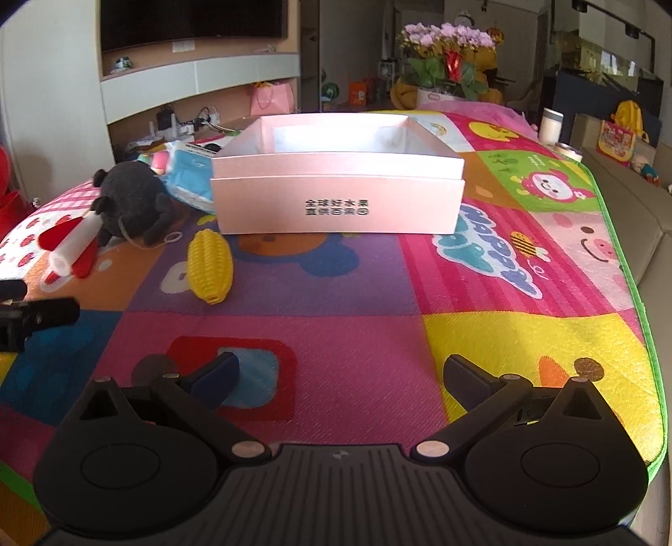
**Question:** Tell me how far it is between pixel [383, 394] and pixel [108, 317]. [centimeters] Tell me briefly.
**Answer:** Straight line: 18.9 centimeters.

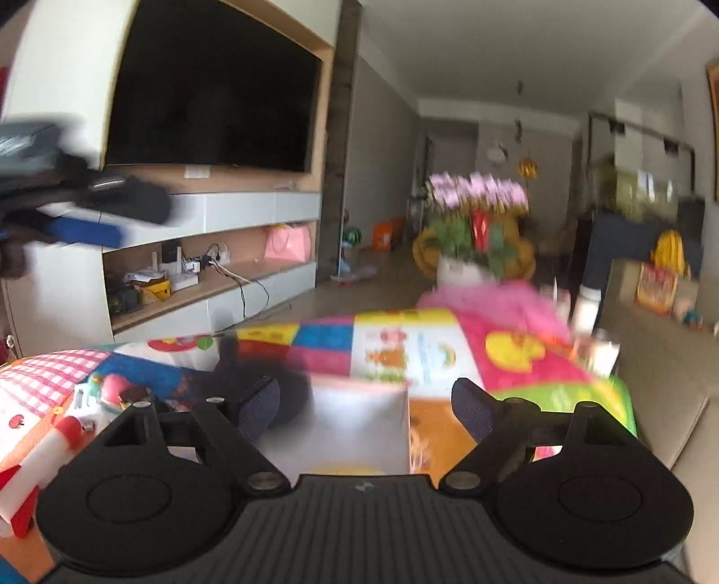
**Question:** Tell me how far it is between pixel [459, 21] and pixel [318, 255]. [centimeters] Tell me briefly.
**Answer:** Straight line: 273.0 centimeters.

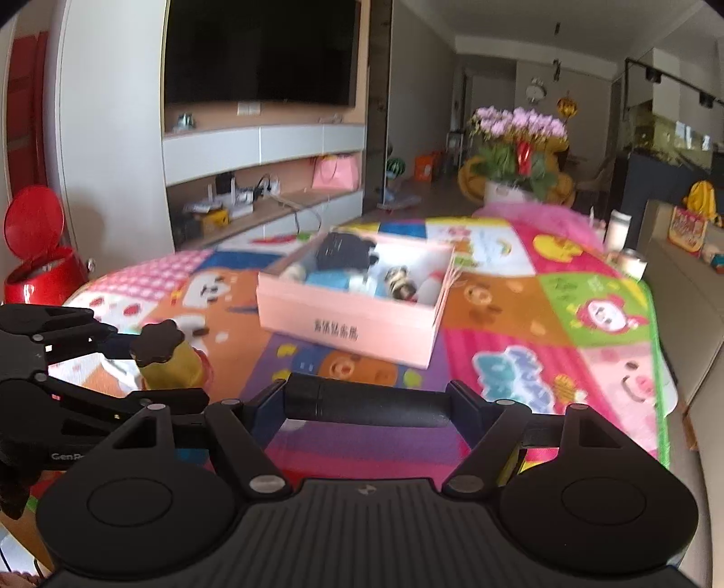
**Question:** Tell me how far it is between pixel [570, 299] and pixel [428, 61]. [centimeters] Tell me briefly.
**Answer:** Straight line: 459.6 centimeters.

